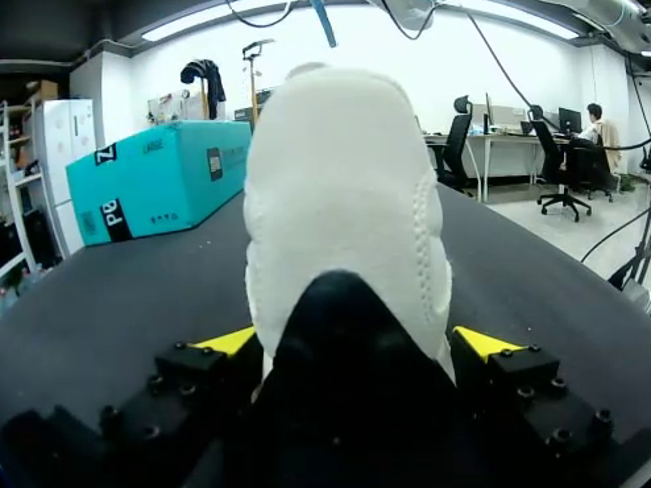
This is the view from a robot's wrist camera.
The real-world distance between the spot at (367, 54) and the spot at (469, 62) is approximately 1.28 m.
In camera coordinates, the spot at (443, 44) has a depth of 2.45 m.
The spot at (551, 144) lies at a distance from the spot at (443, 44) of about 1.75 m.
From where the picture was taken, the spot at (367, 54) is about 2.59 m away.
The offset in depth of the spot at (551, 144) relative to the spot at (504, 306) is 1.67 m.
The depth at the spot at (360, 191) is 0.06 m.
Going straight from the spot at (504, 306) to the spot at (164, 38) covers 4.28 m.
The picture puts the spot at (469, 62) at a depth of 2.50 m.
